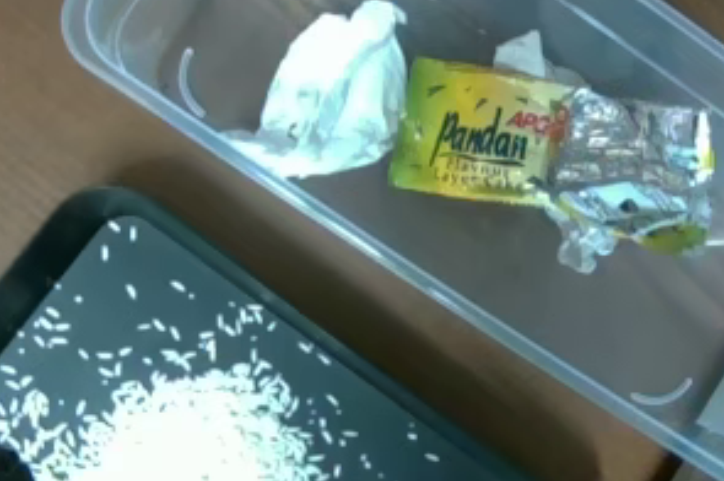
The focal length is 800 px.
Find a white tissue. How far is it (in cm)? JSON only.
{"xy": [335, 94], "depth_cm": 32.6}
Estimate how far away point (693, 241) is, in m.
0.266
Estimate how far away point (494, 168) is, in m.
0.330
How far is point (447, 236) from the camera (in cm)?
36.9
